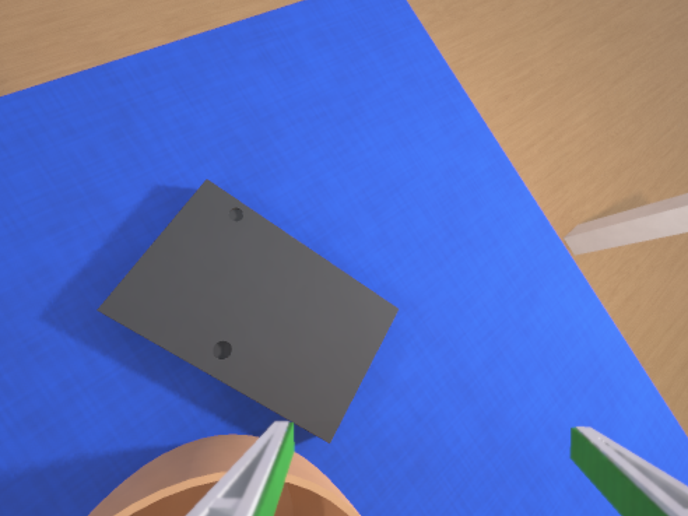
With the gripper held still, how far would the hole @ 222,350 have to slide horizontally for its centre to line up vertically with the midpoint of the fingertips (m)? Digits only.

0.047

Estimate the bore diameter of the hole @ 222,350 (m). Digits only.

0.014

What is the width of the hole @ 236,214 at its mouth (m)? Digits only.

0.012

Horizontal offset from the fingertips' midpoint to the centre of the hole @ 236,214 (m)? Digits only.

0.129

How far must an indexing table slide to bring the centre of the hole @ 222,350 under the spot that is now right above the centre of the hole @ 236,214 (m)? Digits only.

0.111

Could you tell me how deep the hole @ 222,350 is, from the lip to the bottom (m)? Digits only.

0.006

